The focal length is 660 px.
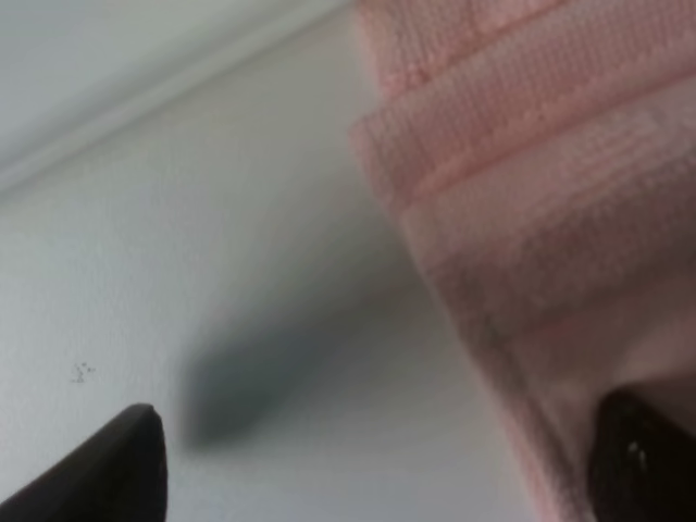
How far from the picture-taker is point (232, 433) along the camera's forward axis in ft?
0.415

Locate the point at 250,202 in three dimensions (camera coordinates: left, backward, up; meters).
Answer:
(0.017, -0.117, 0.010)

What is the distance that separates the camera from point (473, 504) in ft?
0.413

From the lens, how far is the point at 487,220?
0.362 feet

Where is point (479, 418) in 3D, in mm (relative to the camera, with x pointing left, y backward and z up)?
(-24, -121, -29)

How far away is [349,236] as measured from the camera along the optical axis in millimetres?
118

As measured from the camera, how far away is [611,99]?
10.9 cm

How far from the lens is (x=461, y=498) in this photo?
12.6 cm

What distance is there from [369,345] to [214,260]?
0.032 m

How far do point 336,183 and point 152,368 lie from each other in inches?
1.93

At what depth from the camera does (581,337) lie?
111mm

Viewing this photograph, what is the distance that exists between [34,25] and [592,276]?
0.104m

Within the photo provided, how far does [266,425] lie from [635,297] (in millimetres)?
69

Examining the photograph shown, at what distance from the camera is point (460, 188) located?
0.112 metres

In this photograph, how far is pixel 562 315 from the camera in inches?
4.38

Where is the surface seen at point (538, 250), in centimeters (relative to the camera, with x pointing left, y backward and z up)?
(-3.2, -10.9, 0.1)

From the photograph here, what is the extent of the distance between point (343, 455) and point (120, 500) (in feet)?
0.153

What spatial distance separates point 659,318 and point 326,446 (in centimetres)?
6.3
